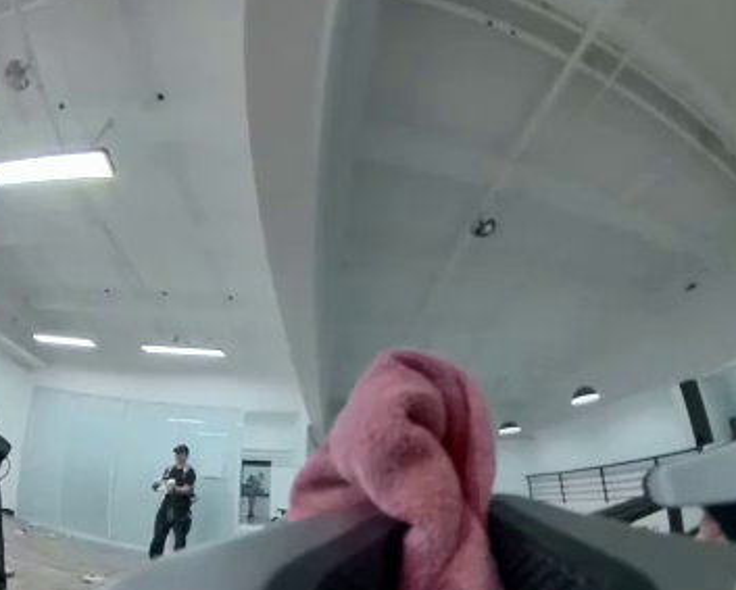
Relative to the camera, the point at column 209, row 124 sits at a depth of 2.4 meters.
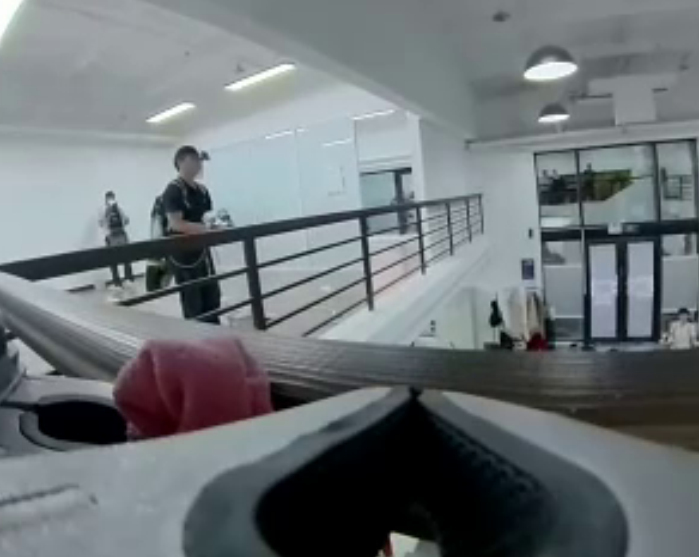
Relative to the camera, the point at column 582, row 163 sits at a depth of 6.1 meters.
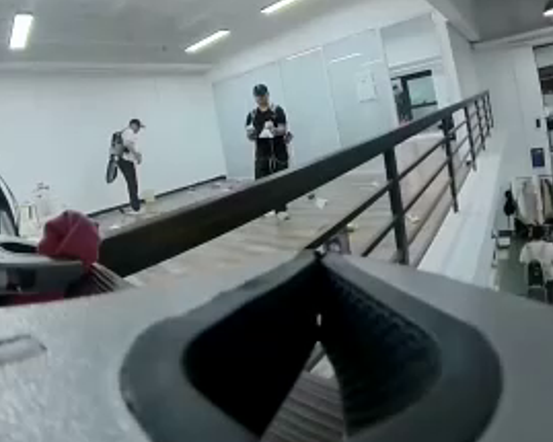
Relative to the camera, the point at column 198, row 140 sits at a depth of 6.7 meters.
